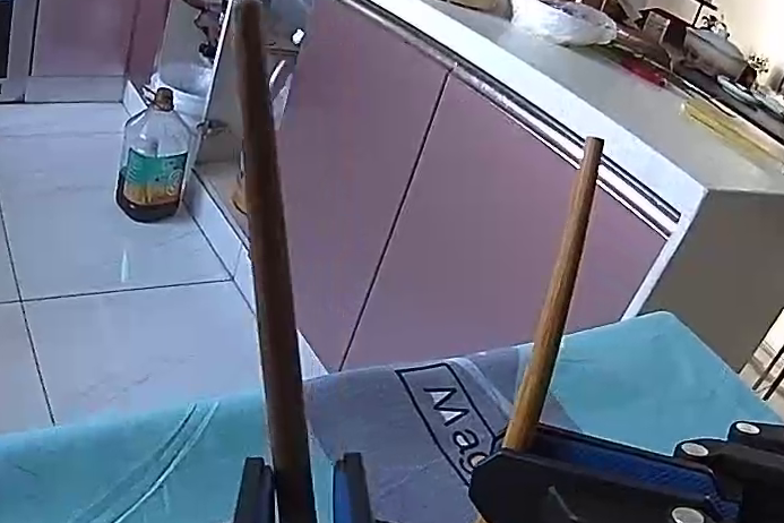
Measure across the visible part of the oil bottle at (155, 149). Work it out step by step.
Real size ≈ 35.1 cm
Edge pixels: (144, 222), (165, 84)
Size in the image = √((165 - 144)² + (222 - 84)²) = 140 px
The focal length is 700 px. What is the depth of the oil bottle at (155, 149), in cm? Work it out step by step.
Distance from the camera = focal length · real size / size in the image = 700 · 35.1 / 140 = 175.5 cm
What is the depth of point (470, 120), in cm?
89.0
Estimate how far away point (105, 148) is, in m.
2.017
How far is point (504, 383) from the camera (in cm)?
40.6
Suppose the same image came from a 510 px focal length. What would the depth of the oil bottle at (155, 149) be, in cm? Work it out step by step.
Distance from the camera = focal length · real size / size in the image = 510 · 35.1 / 140 = 127.9 cm
